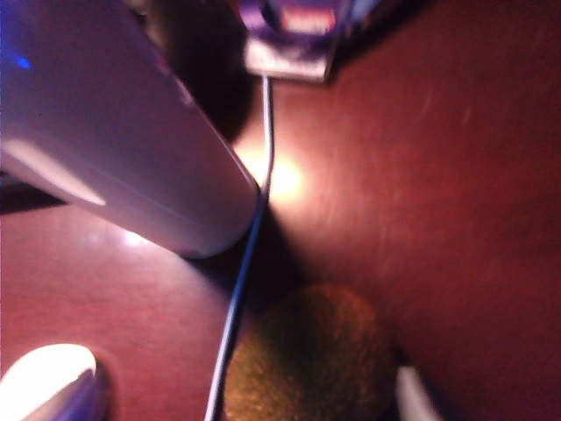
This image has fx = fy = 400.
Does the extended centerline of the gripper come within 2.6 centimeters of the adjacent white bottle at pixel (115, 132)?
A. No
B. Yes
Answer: A
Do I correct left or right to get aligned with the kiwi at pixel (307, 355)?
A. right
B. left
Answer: A
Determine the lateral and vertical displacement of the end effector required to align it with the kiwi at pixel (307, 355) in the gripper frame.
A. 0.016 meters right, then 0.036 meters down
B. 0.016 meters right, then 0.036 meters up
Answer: A
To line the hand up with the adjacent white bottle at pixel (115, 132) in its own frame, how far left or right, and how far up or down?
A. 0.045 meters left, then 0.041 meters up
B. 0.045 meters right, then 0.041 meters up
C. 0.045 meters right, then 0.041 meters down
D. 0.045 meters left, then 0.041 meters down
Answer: A
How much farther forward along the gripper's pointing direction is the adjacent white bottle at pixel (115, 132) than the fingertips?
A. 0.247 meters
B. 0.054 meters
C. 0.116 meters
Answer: B
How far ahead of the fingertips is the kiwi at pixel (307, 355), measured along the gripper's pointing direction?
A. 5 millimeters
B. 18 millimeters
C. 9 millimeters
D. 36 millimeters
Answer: D
